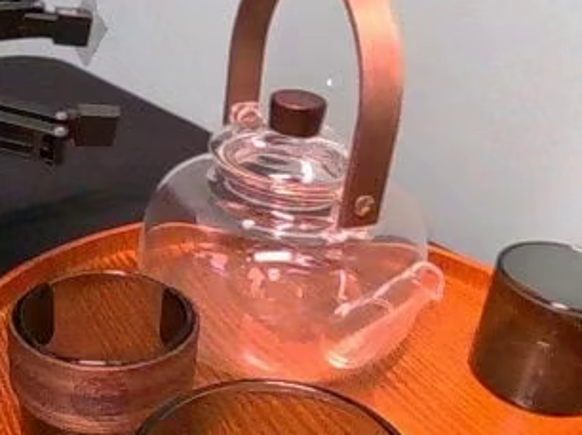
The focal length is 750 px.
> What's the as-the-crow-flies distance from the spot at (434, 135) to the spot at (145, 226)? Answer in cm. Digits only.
23.5
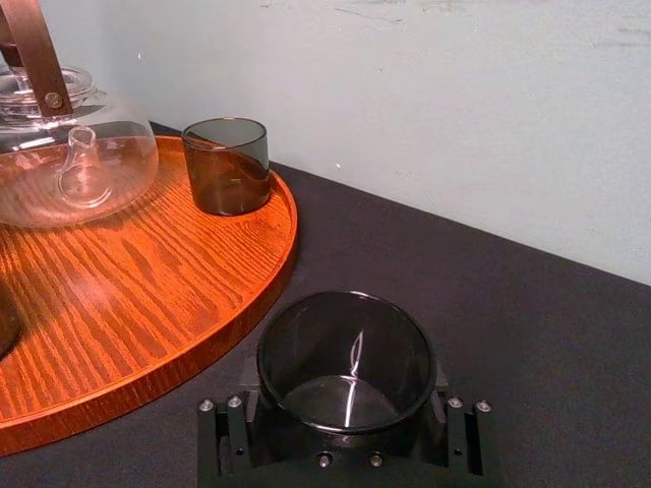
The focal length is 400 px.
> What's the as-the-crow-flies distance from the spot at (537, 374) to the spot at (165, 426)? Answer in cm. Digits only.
18.7
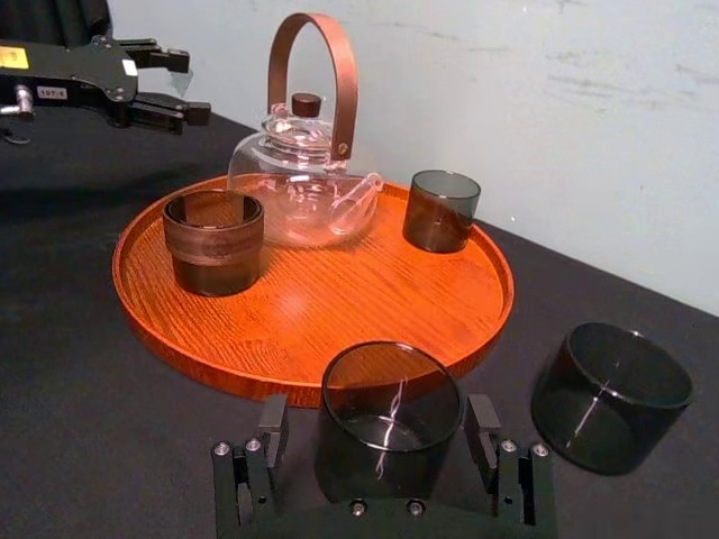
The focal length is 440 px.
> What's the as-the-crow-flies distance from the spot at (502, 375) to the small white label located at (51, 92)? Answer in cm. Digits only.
38.2
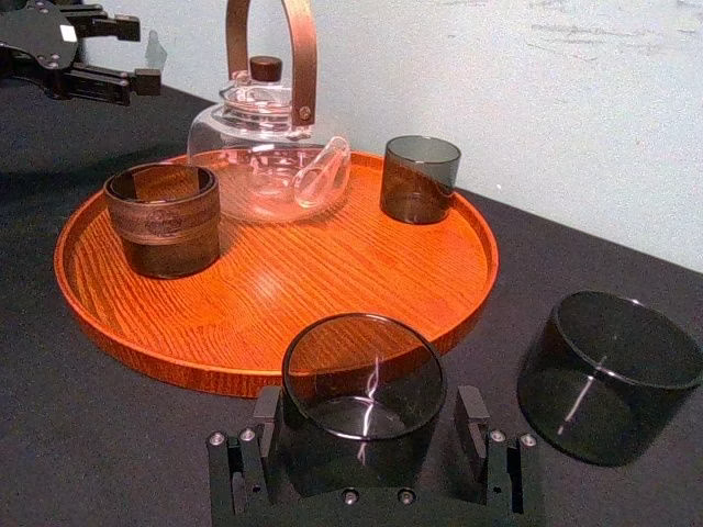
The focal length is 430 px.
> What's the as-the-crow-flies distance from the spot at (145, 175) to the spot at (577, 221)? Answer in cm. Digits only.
38.0
